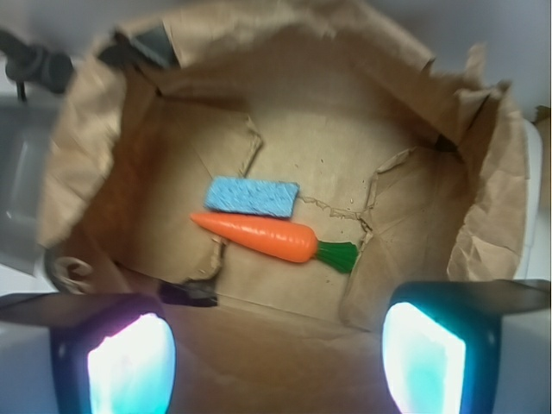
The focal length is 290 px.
[request] how far away is the point at (222, 172) from the camera in this shot
Measure in centimetres. Round it. Format: JSON
[reply] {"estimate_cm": 24}
[request] what depth is the point at (502, 245) at
Measure in centimetres. Round it. Format: JSON
[reply] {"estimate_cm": 12}
[request] Depth of the point at (288, 71) minus depth of the point at (233, 17)? Measure in centimetres. Round it. Format: JSON
[reply] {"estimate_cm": 7}
[request] Range to the point at (172, 109)? Measure in centimetres. Round it. Format: JSON
[reply] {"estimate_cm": 25}
